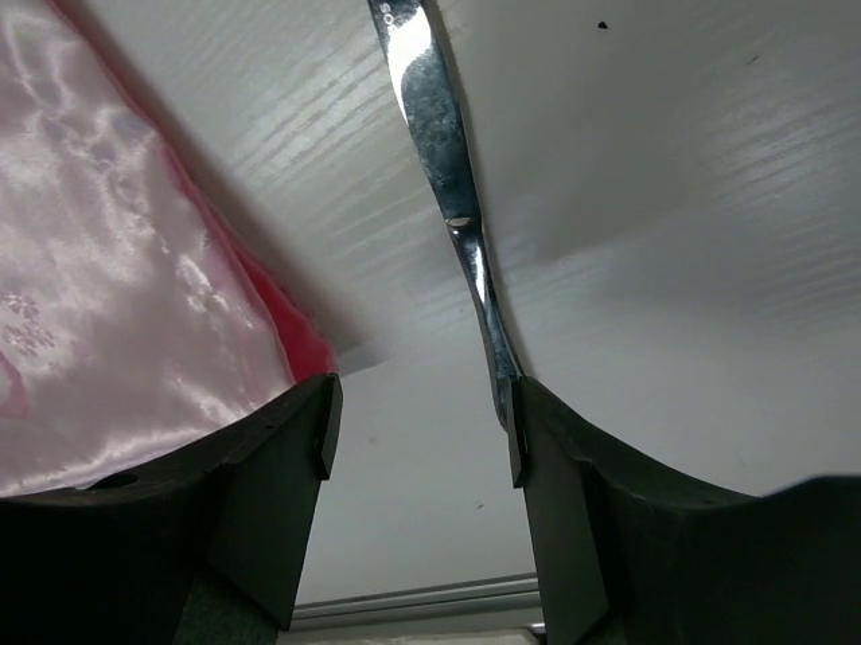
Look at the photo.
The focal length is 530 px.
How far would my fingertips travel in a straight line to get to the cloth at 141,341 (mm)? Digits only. 140
